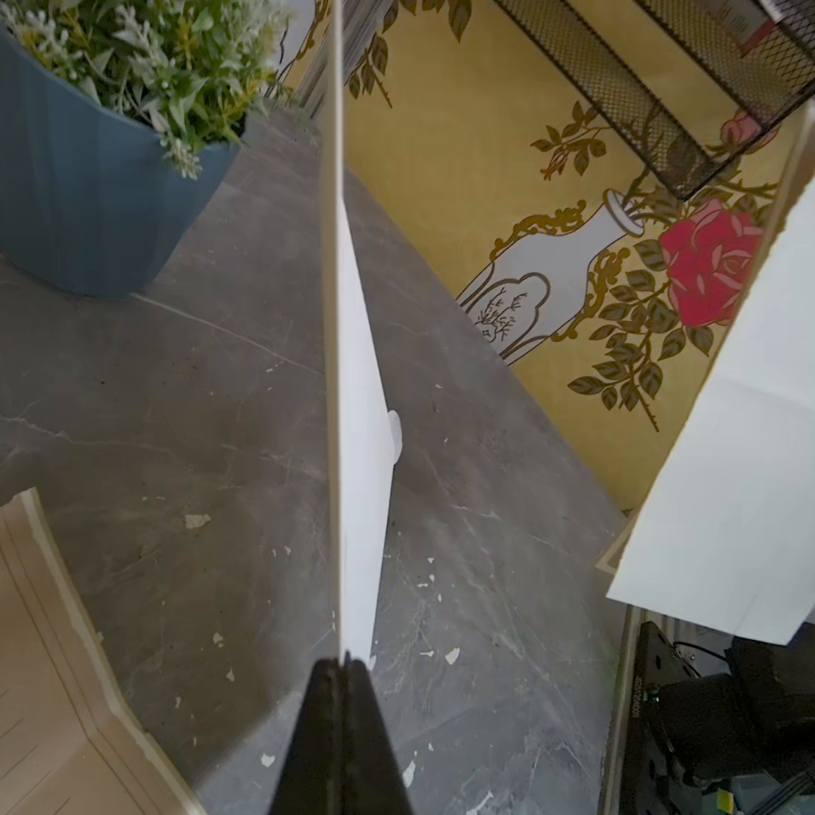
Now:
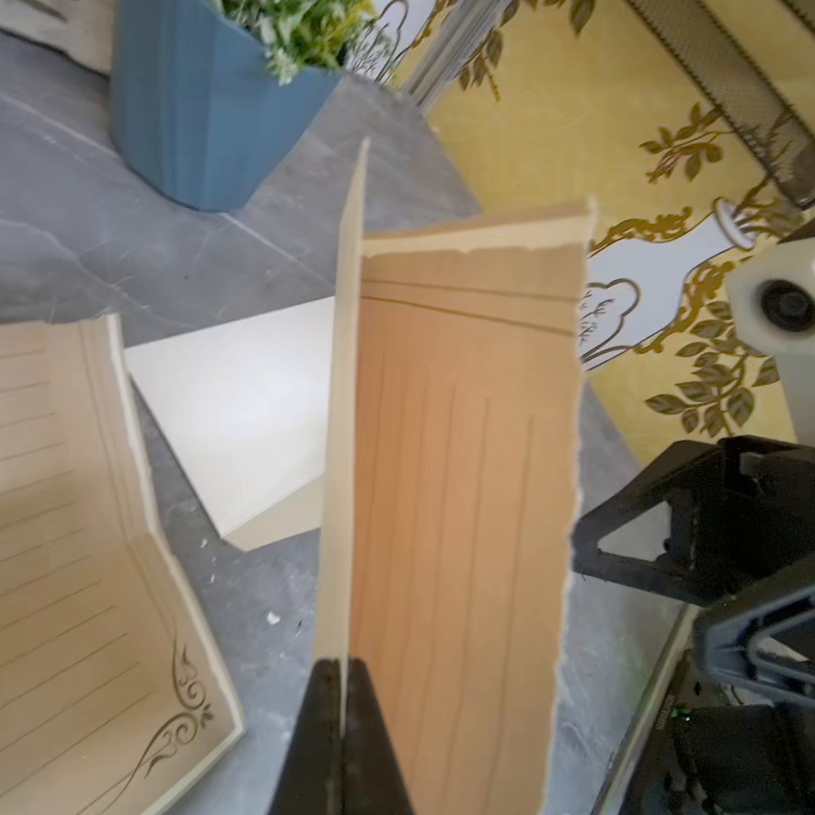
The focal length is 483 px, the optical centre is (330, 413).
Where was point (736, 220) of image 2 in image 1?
[625, 209]
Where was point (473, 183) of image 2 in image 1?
[377, 192]
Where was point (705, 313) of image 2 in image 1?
[610, 297]
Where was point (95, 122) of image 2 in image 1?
out of view
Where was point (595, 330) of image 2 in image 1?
[514, 323]
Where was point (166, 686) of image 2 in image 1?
out of view
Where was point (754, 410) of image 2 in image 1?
[663, 381]
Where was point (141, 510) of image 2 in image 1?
[100, 694]
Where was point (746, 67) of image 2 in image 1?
[616, 65]
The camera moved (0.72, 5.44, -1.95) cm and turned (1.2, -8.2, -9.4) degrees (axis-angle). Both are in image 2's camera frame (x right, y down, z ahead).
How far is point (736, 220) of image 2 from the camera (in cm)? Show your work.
In image 1: (625, 209)
Lens distortion: small, but non-square pixels can throw off triangulation
Estimated depth ~ 55.2 cm
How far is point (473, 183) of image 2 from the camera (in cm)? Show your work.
In image 1: (377, 192)
Lens distortion: small, but non-square pixels can throw off triangulation
Estimated depth ~ 75.1 cm
